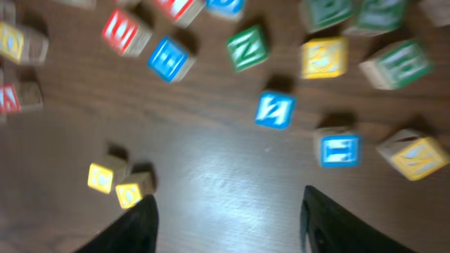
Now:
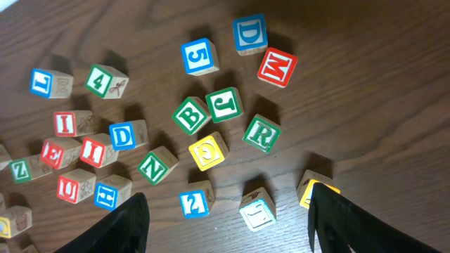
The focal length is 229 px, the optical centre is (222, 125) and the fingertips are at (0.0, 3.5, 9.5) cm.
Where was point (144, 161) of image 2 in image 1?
[238, 36]
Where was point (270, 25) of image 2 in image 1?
out of view
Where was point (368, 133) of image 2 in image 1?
out of view
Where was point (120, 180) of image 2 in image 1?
[185, 50]
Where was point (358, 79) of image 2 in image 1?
out of view
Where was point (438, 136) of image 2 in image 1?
out of view
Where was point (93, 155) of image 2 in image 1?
[174, 2]
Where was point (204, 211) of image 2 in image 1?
[281, 124]
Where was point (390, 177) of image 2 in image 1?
out of view
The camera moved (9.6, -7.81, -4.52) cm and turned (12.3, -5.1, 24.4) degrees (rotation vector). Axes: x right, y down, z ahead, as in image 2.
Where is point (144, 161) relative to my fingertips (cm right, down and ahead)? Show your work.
Same point in image 1: (238, 36)
Lens distortion: small
Corrected for the turn = (238, 36) rotated by (-12.3, 5.1, -24.4) degrees = (230, 85)
Parallax in x = 230 − 144 = 86 px
Pixels from centre = 230 − 222 = 8 px
Depth = (focal length × move right − pixels from centre × move ahead) / parallax = (229 × 9.6 − 8 × (-4.52)) / 86 = (2198.4 − (-36.16)) / 86 = 2234.56 / 86 = 26.0 cm
Right of the camera = (x − centre x) × depth / focal length = (144 − 222) × 26.0 / 229 = -8.9 cm
Down from the camera = (y − centre y) × depth / focal length = (161 − 125) × 26.0 / 229 = 4.1 cm
Offset = (right, down, depth) − fingertips = (-8.9, 4.1, 26.0) − (0.0, 3.5, 9.5) = (-8.9, 0.6, 16.5) cm
Is that point where the fingertips would close? no
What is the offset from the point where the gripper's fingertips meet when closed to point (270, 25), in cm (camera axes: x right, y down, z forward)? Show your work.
Same point in image 1: out of view, so can't triangulate
Depth ≈ 24.2 cm
Right of the camera = (x − centre x) × depth / focal length = (270 − 222) × 24.2 / 229 = 5.1 cm
Down from the camera = (y − centre y) × depth / focal length = (25 − 125) × 24.2 / 229 = -10.6 cm
Offset = (right, down, depth) − fingertips = (5.1, -10.6, 24.2) − (0.0, 3.5, 9.5) = (5.1, -14.1, 14.7) cm
Is that point where the fingertips would close? no
